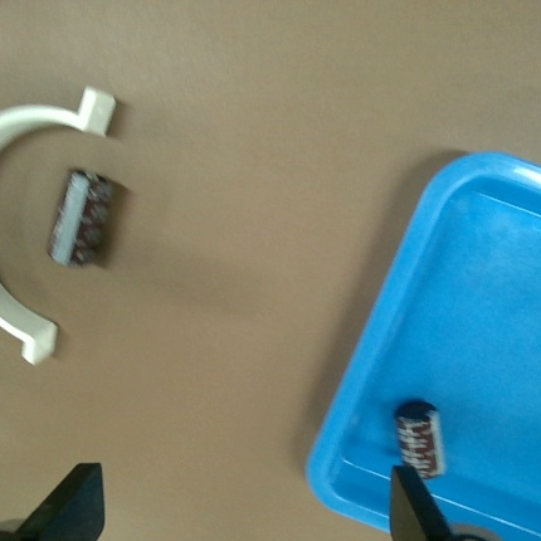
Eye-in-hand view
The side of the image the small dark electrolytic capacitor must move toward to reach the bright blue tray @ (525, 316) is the right.
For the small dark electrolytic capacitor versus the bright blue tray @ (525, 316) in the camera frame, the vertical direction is down.
